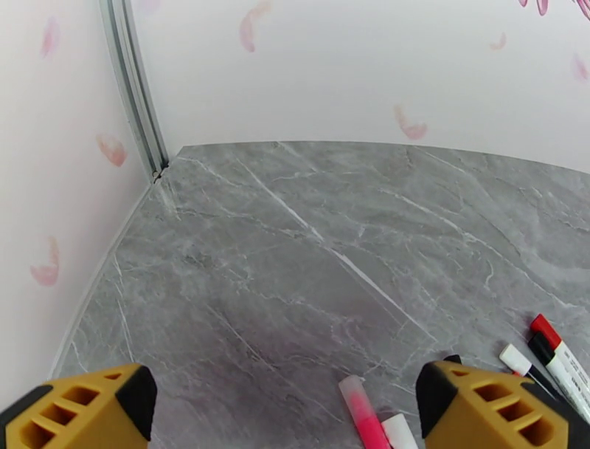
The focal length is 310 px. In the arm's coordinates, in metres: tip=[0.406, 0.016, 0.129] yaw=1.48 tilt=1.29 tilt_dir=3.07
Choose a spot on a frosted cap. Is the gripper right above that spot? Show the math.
Frosted cap: pixel (511, 356)
Where the gripper would land: (303, 436)
Error right in the image ≈ 0.169 m
Error up in the image ≈ 0.029 m
Image right, in the arm's axes = (cos(yaw), sin(yaw)) = (cos(1.48), sin(1.48)) = (0.091, 0.996)
Image up, in the arm's axes = (-sin(yaw), cos(yaw)) = (-0.996, 0.091)
Move = error right * image right + error up * image up = 0.169 * (0.091, 0.996) + 0.029 * (-0.996, 0.091) = (-0.014, 0.171) m
New position = tip + move = (0.406, 0.016) + (-0.014, 0.171) = (0.392, 0.187) m
Length of the move = sqrt((-0.014)^2 + 0.171^2) = 0.172 m
Lined up (within 0.02 m)? 0.172 >= 0.02, so no
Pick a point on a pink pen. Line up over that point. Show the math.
Pink pen: pixel (369, 429)
Where the gripper would land: (303, 436)
Error right in the image ≈ 0.044 m
Error up in the image ≈ -0.001 m
Image right, in the arm's axes = (cos(yaw), sin(yaw)) = (cos(1.48), sin(1.48)) = (0.091, 0.996)
Image up, in the arm's axes = (-sin(yaw), cos(yaw)) = (-0.996, 0.091)
Move = error right * image right + error up * image up = 0.044 * (0.091, 0.996) + (-0.001) * (-0.996, 0.091) = (0.005, 0.044) m
New position = tip + move = (0.406, 0.016) + (0.005, 0.044) = (0.411, 0.060) m
Length of the move = sqrt(0.005^2 + 0.044^2) = 0.044 m
Already lined up (within 0.02 m)? 0.044 >= 0.02, so no
